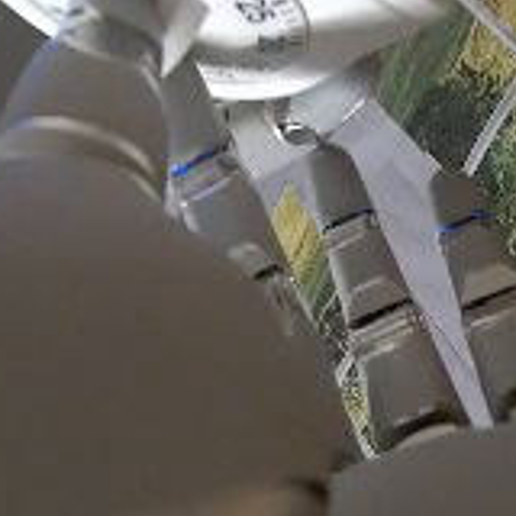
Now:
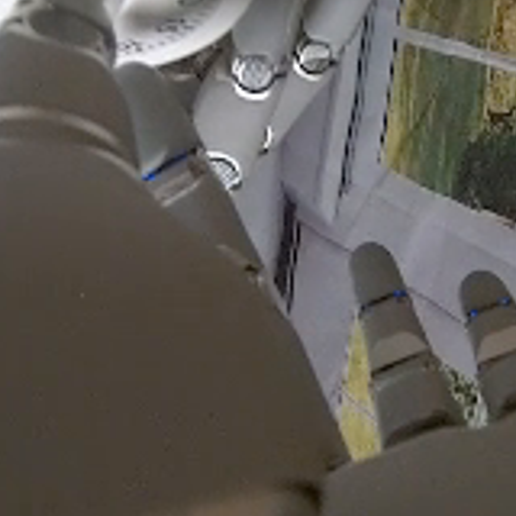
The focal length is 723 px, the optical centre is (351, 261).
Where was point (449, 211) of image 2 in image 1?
[396, 140]
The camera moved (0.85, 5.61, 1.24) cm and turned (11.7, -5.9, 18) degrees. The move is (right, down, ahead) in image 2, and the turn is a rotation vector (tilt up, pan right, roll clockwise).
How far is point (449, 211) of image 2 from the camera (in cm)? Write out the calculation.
Same point in image 1: (396, 140)
Lens distortion: small, but non-square pixels can throw off triangulation
Depth ≈ 68.4 cm
